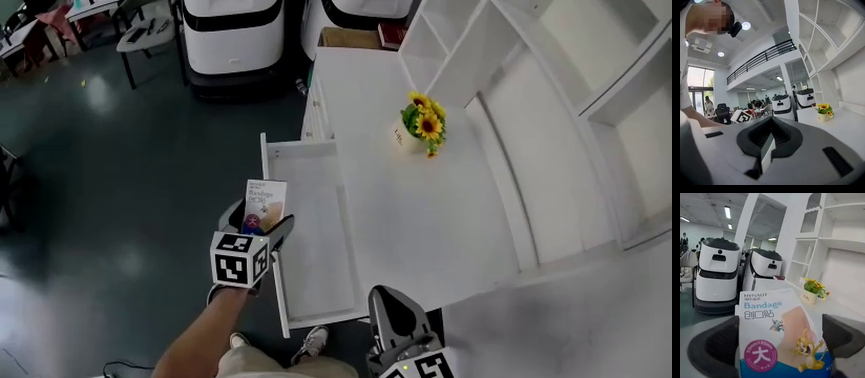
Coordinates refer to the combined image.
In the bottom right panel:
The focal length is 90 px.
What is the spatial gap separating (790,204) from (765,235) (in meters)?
3.196

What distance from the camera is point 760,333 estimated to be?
0.280 feet

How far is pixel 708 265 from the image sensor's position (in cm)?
91.0

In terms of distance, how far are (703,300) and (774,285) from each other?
3.336ft

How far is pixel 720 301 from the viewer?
1.153 metres

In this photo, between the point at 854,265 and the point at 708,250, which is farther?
the point at 708,250

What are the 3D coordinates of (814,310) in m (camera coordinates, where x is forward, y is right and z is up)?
(0.488, 0.259, -0.160)

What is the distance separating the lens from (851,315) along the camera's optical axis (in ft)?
1.559

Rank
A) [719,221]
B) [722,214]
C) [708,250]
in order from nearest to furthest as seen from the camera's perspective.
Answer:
[708,250] → [722,214] → [719,221]

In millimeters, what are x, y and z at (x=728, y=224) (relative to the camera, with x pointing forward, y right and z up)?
(3661, -2460, 3195)

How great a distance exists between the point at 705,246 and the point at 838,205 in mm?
1442

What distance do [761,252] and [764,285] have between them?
2.472 ft

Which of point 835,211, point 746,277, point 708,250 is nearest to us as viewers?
point 835,211

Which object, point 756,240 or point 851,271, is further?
point 756,240

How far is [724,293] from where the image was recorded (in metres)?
1.147

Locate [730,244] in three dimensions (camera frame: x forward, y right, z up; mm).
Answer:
(975, -560, 512)

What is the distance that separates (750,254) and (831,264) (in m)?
1.209

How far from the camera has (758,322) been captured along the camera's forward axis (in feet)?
0.303

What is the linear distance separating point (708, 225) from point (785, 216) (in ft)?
15.016

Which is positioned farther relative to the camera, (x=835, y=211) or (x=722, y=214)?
(x=722, y=214)

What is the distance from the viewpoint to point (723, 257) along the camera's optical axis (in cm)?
97.0

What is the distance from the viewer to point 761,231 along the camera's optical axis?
13.530 ft

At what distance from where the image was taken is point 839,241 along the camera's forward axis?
1.620 ft
